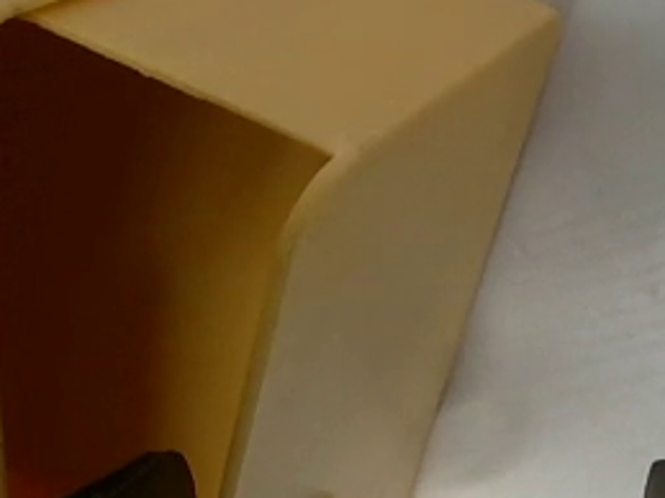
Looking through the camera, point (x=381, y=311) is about 125mm away.
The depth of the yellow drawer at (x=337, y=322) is 112mm.
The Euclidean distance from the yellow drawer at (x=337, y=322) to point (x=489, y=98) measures 35mm.
